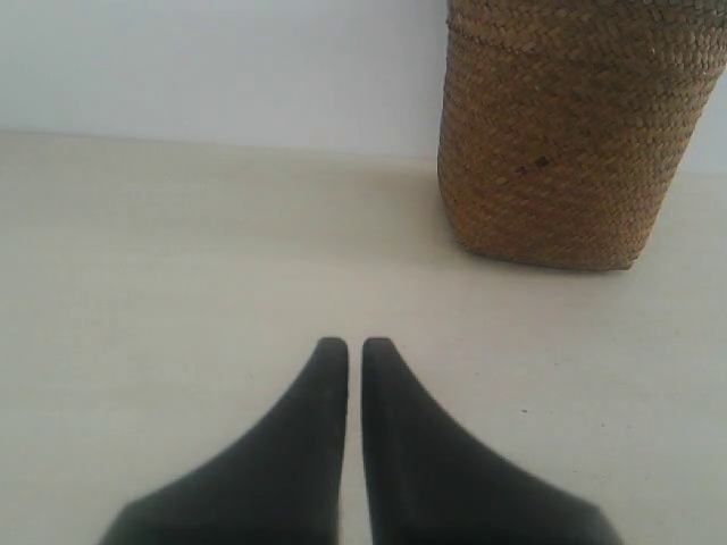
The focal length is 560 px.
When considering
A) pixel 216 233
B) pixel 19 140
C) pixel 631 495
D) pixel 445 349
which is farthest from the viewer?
pixel 19 140

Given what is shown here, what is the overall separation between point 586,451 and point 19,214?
0.508 metres

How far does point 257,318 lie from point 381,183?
0.264 meters

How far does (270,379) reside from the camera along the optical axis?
37.0cm

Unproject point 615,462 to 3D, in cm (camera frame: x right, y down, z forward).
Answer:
(14.9, 12.7, 33.2)

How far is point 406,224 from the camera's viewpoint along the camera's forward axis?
55.4 centimetres

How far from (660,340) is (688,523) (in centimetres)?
15.8

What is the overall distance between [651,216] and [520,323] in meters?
0.153

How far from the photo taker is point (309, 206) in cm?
57.5

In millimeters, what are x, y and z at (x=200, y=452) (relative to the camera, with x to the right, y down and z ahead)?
(-92, 117, 321)

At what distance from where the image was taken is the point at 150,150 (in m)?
0.659

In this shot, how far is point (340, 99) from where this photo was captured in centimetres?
66.2

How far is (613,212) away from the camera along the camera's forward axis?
0.457m

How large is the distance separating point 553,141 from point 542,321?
14.0cm

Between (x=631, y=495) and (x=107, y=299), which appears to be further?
(x=107, y=299)

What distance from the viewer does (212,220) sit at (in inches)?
21.08

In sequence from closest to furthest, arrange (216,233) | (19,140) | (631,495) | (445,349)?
(631,495) < (445,349) < (216,233) < (19,140)

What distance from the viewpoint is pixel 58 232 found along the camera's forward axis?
500mm

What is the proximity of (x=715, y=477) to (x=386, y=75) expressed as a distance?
0.491 meters

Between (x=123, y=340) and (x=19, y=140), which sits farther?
(x=19, y=140)

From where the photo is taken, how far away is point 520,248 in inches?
19.30

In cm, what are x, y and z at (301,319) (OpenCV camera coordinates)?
(-4.5, 5.5, 42.2)

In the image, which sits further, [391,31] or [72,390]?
[391,31]
